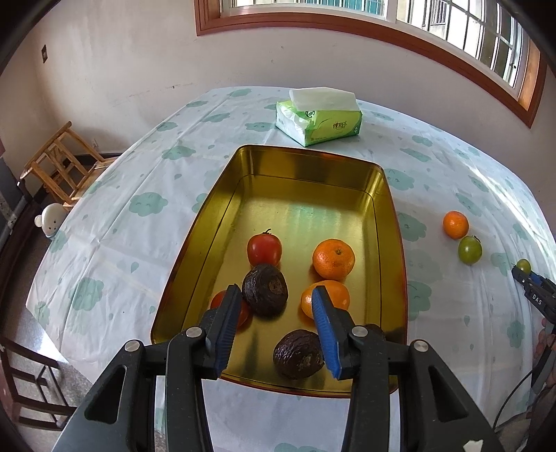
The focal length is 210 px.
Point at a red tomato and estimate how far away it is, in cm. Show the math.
Pixel: (264, 248)
Opposite edges: (247, 248), (281, 247)
Size in the image = √((281 - 247)² + (248 - 247)²) = 34 px
Physical size ≈ 3.1 cm
Distance = focal length · physical size / size in the image = 210 · 3.1 / 34 = 19.1 cm
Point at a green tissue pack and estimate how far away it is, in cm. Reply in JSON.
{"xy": [318, 119], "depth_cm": 29.7}
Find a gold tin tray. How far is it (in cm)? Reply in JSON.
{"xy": [386, 194], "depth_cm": 20.2}
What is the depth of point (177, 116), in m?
0.435
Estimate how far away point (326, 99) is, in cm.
29.1
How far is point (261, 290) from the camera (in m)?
0.156
